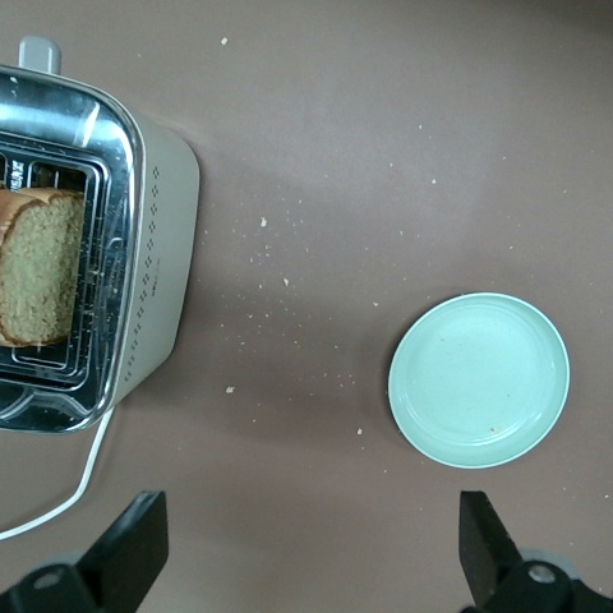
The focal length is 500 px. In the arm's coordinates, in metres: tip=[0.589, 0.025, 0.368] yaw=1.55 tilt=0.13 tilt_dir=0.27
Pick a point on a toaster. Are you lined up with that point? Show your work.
Toaster: at (26, 127)
Going straight down, the gripper lands at: (323, 296)
Offset right in the image ≈ -0.185 m
Offset up in the image ≈ 0.150 m
Image right, in the arm's axes = (cos(yaw), sin(yaw)) = (cos(1.55), sin(1.55)) = (0.021, 1.000)
Image up, in the arm's axes = (-sin(yaw), cos(yaw)) = (-1.000, 0.021)
Move = offset right * image right + offset up * image up = -0.185 * (0.021, 1.000) + 0.150 * (-1.000, 0.021) = (-0.154, -0.182) m
Goal = tip + move = (0.589, 0.025) + (-0.154, -0.182) = (0.435, -0.157) m
Distance to move = sqrt((-0.154)^2 + (-0.182)^2) = 0.238 m
Lined up (within 0.02 m)? 0.238 >= 0.02, so no
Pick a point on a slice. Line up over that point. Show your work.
Slice: at (26, 245)
Going straight down, the gripper lands at: (323, 296)
Offset right in the image ≈ -0.183 m
Offset up in the image ≈ 0.075 m
Image right, in the arm's axes = (cos(yaw), sin(yaw)) = (cos(1.55), sin(1.55)) = (0.021, 1.000)
Image up, in the arm's axes = (-sin(yaw), cos(yaw)) = (-1.000, 0.021)
Move = offset right * image right + offset up * image up = -0.183 * (0.021, 1.000) + 0.075 * (-1.000, 0.021) = (-0.079, -0.181) m
Goal = tip + move = (0.589, 0.025) + (-0.079, -0.181) = (0.510, -0.156) m
Distance to move = sqrt((-0.079)^2 + (-0.181)^2) = 0.197 m
Lined up to begin with (within 0.02 m)? 0.197 >= 0.02, so no
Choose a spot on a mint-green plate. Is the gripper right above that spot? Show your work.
Mint-green plate: at (479, 369)
Going straight down, the gripper lands at: (323, 296)
Offset right in the image ≈ 0.170 m
Offset up in the image ≈ -0.086 m
Image right, in the arm's axes = (cos(yaw), sin(yaw)) = (cos(1.55), sin(1.55)) = (0.021, 1.000)
Image up, in the arm's axes = (-sin(yaw), cos(yaw)) = (-1.000, 0.021)
Move = offset right * image right + offset up * image up = 0.170 * (0.021, 1.000) + (-0.086) * (-1.000, 0.021) = (0.090, 0.168) m
Goal = tip + move = (0.589, 0.025) + (0.090, 0.168) = (0.679, 0.193) m
Distance to move = sqrt(0.090^2 + 0.168^2) = 0.191 m
Lined up (within 0.02 m)? 0.191 >= 0.02, so no
